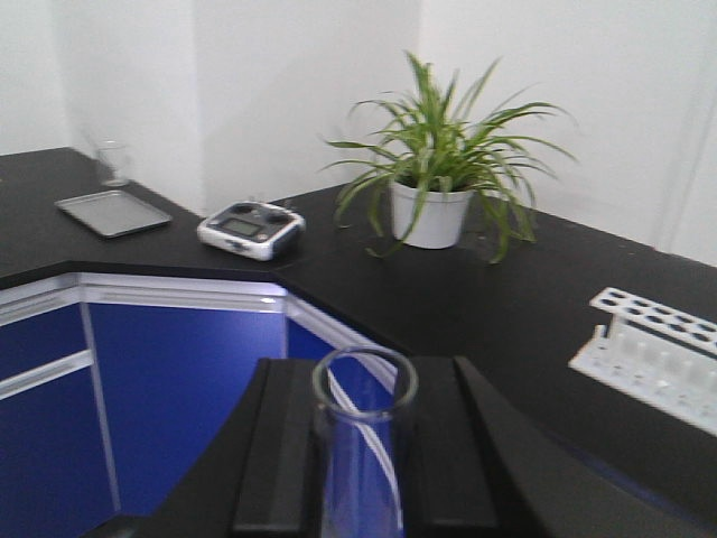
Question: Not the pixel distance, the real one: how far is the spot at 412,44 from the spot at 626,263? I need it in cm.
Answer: 80.2 centimeters

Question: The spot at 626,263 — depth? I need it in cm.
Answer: 114.4 centimeters

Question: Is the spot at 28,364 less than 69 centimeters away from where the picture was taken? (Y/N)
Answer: N

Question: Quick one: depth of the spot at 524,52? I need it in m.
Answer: 1.329 meters

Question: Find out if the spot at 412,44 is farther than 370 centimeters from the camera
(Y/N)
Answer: N

